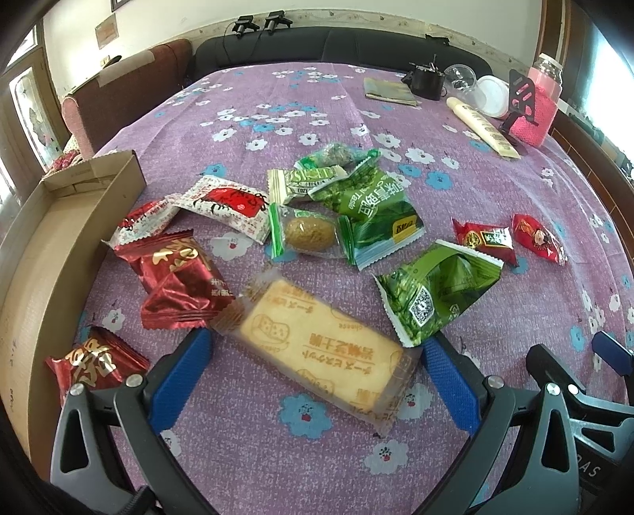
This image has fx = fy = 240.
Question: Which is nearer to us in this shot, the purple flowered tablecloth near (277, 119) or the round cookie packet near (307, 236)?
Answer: round cookie packet

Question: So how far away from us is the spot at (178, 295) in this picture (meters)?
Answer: 0.095

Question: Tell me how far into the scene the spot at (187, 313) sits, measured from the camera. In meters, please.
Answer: 0.095

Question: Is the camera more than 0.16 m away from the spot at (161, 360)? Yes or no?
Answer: No

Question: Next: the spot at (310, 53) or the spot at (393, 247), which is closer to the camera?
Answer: spot at (393, 247)

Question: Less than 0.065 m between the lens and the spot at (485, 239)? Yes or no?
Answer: No

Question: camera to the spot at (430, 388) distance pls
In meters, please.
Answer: 0.095

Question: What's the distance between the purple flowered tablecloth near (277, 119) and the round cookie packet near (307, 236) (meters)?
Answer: 0.184

